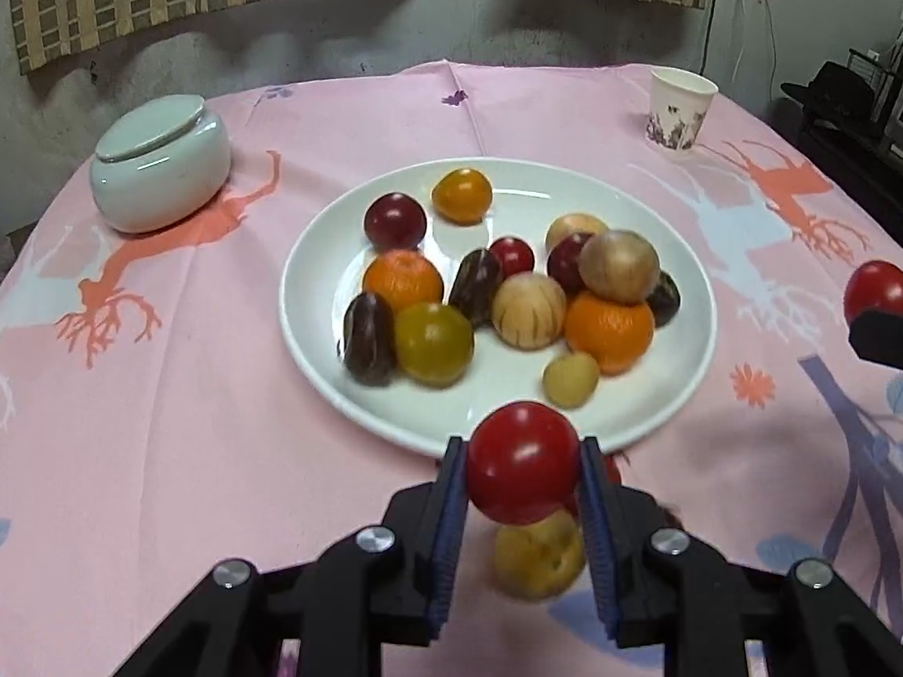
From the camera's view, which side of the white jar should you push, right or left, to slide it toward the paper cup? left
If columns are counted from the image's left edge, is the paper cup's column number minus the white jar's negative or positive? positive
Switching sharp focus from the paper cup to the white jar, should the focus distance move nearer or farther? nearer
